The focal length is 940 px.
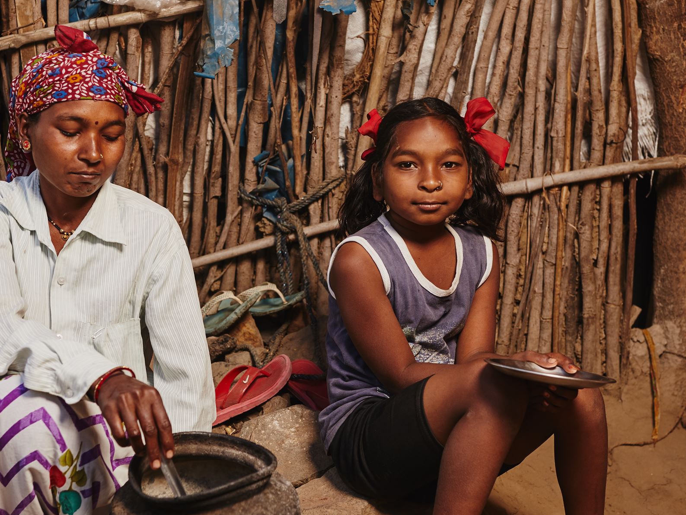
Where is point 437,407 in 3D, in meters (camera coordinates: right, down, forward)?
(0.24, 0.38, 2.39)

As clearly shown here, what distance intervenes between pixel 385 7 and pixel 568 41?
2.17ft

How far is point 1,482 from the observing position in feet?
7.41

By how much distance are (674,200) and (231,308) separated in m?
1.70

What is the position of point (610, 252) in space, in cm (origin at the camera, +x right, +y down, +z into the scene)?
(98, -1, 361)

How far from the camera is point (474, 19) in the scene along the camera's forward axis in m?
3.48

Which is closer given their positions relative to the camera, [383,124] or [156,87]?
[383,124]

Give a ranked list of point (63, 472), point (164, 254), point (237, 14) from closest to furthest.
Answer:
1. point (63, 472)
2. point (164, 254)
3. point (237, 14)

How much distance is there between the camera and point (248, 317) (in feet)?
11.8

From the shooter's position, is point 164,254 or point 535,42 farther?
point 535,42

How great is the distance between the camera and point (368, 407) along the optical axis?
105 inches

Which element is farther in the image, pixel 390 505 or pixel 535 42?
pixel 535 42

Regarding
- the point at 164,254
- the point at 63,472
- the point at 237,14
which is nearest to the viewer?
the point at 63,472

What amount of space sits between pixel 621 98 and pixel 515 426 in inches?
65.7

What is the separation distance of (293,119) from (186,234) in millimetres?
627

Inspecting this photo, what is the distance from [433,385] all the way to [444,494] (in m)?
0.27

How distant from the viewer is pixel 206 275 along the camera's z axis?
372cm

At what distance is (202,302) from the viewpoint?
3688 mm

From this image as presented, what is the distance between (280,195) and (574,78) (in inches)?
45.5

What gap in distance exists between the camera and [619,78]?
3502 millimetres

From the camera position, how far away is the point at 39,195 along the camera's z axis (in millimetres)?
2697

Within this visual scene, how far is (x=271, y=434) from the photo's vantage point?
3054 mm

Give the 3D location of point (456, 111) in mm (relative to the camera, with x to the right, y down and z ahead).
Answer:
(344, -445, 2974)
